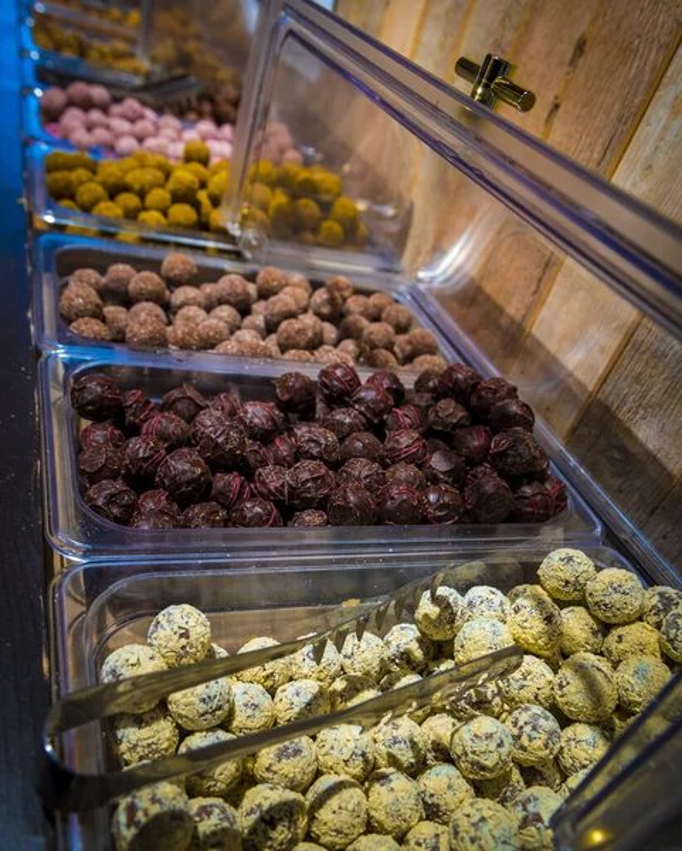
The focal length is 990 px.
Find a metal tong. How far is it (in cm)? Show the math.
Pixel: (182, 678)
Endpoints: (41, 763), (518, 648)
Size in pixels = √((518 − 41)² + (763 − 648)²) = 491 px
Actual size ≈ 20.1 cm
Depth = focal length × actual size ÷ size in pixels = 990 × 20.1 ÷ 491 = 40.5 cm
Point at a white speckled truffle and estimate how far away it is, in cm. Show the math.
Pixel: (214, 775)
Endpoints: (203, 732), (217, 796)
Size in pixels = √((217 − 203)² + (796 − 732)²) = 66 px
Actual size ≈ 2.9 cm
Depth = focal length × actual size ÷ size in pixels = 990 × 2.9 ÷ 66 = 43.5 cm
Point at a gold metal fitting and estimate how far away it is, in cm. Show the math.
Pixel: (495, 82)
Endpoints: (457, 60), (533, 105)
Size in pixels = √((533 − 457)² + (105 − 60)²) = 88 px
Actual size ≈ 5.1 cm
Depth = focal length × actual size ÷ size in pixels = 990 × 5.1 ÷ 88 = 57.4 cm
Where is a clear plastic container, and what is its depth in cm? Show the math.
Pixel: (244, 612)
Endpoints: (53, 658), (669, 577)
Size in pixels = √((669 − 53)² + (658 − 577)²) = 621 px
Actual size ≈ 32.7 cm
Depth = focal length × actual size ÷ size in pixels = 990 × 32.7 ÷ 621 = 52.1 cm
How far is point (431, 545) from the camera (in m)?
0.574
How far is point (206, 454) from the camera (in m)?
0.585
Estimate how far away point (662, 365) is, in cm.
63.3
